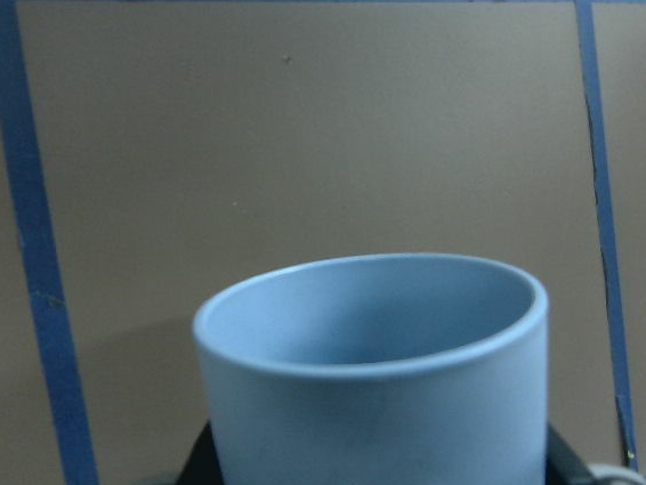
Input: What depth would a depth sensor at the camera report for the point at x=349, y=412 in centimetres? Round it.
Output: 9 cm
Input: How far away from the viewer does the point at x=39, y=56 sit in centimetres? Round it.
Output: 17 cm
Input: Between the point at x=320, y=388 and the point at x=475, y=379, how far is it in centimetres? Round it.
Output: 3 cm
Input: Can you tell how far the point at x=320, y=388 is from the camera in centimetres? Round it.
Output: 9 cm
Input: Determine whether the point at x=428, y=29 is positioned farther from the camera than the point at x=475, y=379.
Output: yes
